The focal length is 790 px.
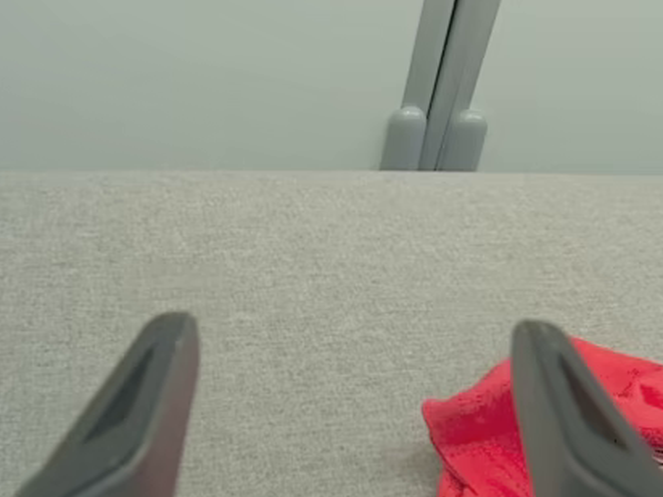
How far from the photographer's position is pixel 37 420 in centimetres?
25.7

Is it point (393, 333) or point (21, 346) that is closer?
point (21, 346)

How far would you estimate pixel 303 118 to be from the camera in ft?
2.574

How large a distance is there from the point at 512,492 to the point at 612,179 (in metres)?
0.301

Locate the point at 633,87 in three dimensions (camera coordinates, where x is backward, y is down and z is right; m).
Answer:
(-0.841, -0.170, 0.319)

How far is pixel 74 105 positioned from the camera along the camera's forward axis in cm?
72.5

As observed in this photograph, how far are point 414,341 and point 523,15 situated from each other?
54.5 cm

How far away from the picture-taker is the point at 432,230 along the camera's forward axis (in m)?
0.395

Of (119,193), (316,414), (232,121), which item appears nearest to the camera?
(316,414)

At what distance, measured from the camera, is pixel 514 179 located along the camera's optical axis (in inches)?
18.33

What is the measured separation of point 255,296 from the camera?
0.326m

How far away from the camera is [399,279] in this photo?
351mm

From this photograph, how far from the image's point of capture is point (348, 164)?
2.724 ft

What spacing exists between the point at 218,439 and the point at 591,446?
0.646ft

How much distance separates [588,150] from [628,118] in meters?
0.053

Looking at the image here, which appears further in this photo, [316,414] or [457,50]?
[457,50]

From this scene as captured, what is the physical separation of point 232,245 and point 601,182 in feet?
0.805

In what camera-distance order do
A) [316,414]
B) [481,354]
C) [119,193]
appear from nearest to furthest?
[316,414] → [481,354] → [119,193]

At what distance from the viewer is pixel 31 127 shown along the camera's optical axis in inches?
28.70

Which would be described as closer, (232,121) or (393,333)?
(393,333)

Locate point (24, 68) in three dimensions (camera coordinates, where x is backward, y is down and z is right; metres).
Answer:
(-0.696, -0.159, -0.269)

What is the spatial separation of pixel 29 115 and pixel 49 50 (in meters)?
0.065

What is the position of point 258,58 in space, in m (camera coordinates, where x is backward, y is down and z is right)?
(-0.739, -0.176, -0.068)
